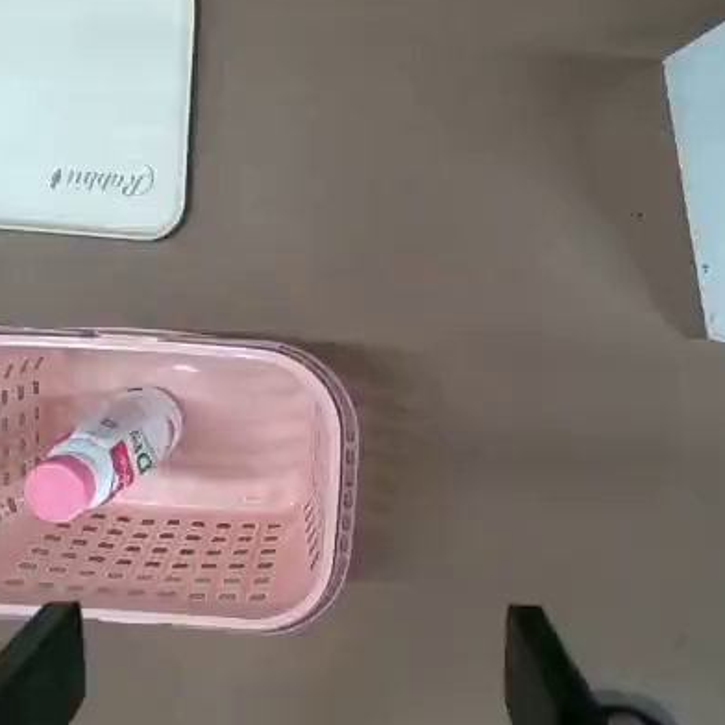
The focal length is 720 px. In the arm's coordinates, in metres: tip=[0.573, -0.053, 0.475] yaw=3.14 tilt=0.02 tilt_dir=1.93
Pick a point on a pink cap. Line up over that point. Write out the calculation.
Pink cap: at (61, 487)
Going straight down, the gripper lands at: (330, 394)
Gap right in the image ≈ -0.162 m
Gap up in the image ≈ -0.050 m
Image right, in the arm's axes = (cos(yaw), sin(yaw)) = (cos(3.14), sin(3.14)) = (-1.000, 0.002)
Image up, in the arm's axes = (-sin(yaw), cos(yaw)) = (-0.002, -1.000)
Move = gap right * image right + gap up * image up = -0.162 * (-1.000, 0.002) + (-0.050) * (-0.002, -1.000) = (0.162, 0.050) m
Target = tip + move = (0.573, -0.053) + (0.162, 0.050) = (0.735, -0.003) m
Distance to move = sqrt(0.162^2 + 0.050^2) = 0.170 m
Lined up to begin with (within 0.02 m)? 0.170 >= 0.02, so no
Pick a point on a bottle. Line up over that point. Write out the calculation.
Bottle: at (119, 444)
Going straight down, the gripper lands at: (330, 394)
Gap right in the image ≈ -0.144 m
Gap up in the image ≈ -0.037 m
Image right, in the arm's axes = (cos(yaw), sin(yaw)) = (cos(3.14), sin(3.14)) = (-1.000, 0.002)
Image up, in the arm's axes = (-sin(yaw), cos(yaw)) = (-0.002, -1.000)
Move = gap right * image right + gap up * image up = -0.144 * (-1.000, 0.002) + (-0.037) * (-0.002, -1.000) = (0.144, 0.037) m
Target = tip + move = (0.573, -0.053) + (0.144, 0.037) = (0.717, -0.016) m
Distance to move = sqrt(0.144^2 + 0.037^2) = 0.149 m
Lined up to begin with (within 0.02 m)? 0.149 >= 0.02, so no
